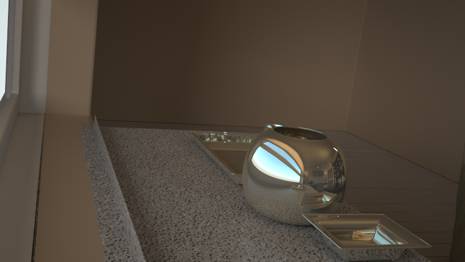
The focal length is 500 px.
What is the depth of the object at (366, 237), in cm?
100.4
